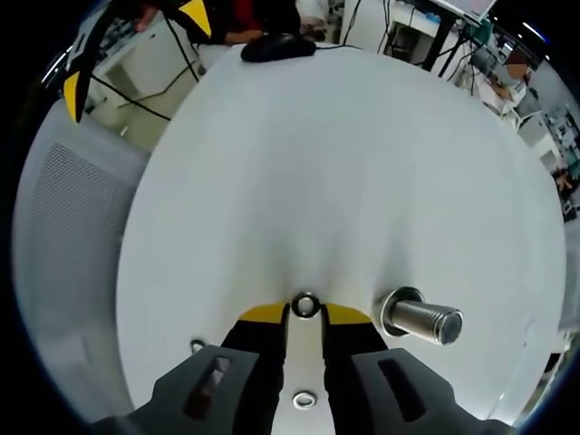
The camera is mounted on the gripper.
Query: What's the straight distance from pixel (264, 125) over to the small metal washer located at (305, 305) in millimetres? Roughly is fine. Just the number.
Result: 157
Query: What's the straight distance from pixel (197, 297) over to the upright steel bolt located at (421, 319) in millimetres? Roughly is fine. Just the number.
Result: 147
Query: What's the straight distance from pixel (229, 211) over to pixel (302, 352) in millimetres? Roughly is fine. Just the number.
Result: 117
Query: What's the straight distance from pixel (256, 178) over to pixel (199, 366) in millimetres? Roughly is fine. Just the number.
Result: 131
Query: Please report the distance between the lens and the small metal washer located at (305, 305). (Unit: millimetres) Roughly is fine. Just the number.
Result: 121
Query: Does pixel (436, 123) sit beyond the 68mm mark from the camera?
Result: Yep.
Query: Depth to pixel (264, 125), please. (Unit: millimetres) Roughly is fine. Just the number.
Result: 162
